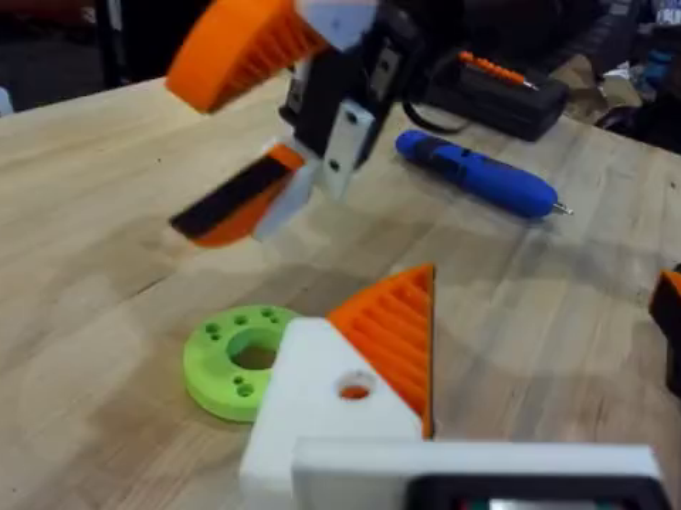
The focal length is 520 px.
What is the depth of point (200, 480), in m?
0.278
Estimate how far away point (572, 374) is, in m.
0.399
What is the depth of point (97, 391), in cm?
30.9
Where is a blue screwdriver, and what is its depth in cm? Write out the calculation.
Location: (495, 182)
Edges: (399, 137), (568, 214)
Apparent size = sqrt((568 - 399)^2 + (214 - 137)^2) = 186 px
Actual size: about 22.2 cm
Distance = focal length * actual size / apparent size = 520 * 22.2 / 186 = 62.1 cm
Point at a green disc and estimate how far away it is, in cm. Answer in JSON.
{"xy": [233, 342], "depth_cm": 33.9}
